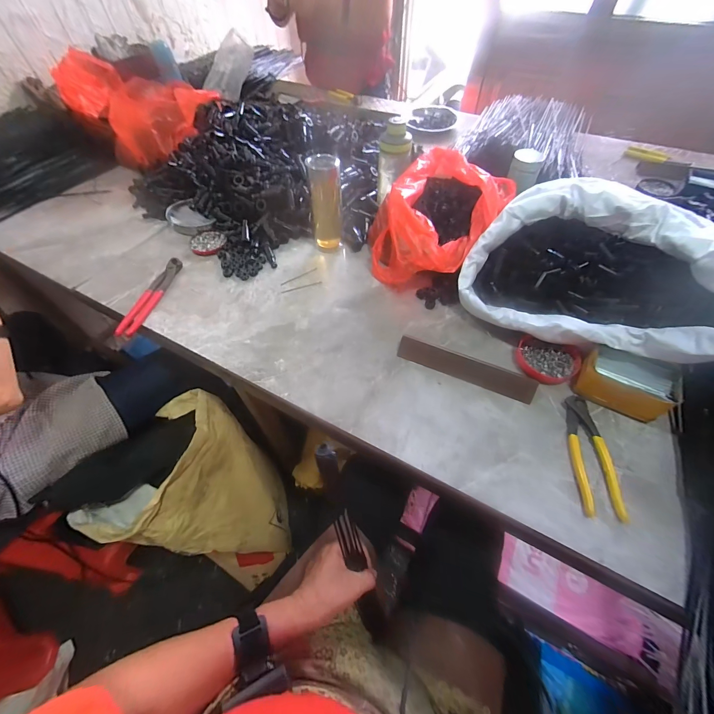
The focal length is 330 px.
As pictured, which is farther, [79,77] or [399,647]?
[79,77]

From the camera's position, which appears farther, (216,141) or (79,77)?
(79,77)

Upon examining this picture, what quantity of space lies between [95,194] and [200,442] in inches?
29.97

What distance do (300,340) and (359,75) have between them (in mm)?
1237

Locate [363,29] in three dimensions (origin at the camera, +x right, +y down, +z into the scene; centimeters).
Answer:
(2.3, -112.5, 111.8)

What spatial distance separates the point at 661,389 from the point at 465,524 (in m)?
0.380

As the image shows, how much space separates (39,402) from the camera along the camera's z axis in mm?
687

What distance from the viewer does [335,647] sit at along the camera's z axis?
1.413 ft

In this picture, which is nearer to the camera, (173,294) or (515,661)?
(173,294)

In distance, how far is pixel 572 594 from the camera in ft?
3.241

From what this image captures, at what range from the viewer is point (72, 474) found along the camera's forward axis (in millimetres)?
660

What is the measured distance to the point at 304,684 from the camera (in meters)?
0.382

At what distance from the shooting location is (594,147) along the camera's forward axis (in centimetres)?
101.1

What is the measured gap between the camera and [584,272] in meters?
0.549

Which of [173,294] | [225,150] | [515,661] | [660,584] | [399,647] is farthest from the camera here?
[515,661]

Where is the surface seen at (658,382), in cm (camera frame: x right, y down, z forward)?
(43.4, 3.7, 46.9)

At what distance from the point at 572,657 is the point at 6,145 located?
2.124 metres

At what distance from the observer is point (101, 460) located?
2.273ft

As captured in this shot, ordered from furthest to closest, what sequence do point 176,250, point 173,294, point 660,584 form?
point 176,250, point 173,294, point 660,584

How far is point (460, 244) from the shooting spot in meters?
0.631

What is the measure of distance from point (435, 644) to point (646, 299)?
0.593 metres

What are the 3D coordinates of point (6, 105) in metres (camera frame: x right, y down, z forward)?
(-1.045, -0.748, 0.970)

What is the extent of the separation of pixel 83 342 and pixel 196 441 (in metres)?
1.162
